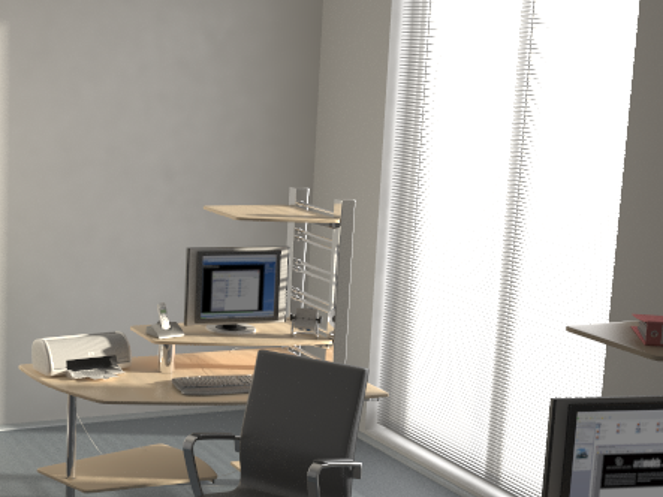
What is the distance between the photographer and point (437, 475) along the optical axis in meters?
7.16

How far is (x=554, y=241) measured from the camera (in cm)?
638

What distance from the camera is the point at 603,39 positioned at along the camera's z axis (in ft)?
20.4

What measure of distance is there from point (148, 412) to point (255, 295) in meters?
1.93

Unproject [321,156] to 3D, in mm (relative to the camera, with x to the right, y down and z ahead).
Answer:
(-68, -566, 8214)

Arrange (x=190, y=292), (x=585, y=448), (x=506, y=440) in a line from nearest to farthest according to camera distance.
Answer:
1. (x=585, y=448)
2. (x=190, y=292)
3. (x=506, y=440)

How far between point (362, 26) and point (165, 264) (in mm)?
1817

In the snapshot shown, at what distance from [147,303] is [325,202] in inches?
49.5

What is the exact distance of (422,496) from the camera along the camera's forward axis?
689 centimetres

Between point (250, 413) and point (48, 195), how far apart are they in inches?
106

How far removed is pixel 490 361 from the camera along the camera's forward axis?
683cm

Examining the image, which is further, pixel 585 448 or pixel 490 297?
pixel 490 297

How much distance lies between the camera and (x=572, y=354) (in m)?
6.28

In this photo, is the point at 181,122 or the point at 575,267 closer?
the point at 575,267

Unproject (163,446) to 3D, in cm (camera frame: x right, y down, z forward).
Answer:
(-83, 99, 653)

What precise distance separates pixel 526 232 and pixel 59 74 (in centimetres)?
278

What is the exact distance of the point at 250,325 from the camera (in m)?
6.53

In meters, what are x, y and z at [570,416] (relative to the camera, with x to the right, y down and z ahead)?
(0.69, 0.49, 3.88)

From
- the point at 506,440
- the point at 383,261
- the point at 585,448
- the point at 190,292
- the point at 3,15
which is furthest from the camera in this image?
the point at 383,261

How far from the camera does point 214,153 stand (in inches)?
313

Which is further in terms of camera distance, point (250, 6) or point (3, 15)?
point (250, 6)

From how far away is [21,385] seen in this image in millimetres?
7594

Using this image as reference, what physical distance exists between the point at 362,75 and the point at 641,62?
232 cm
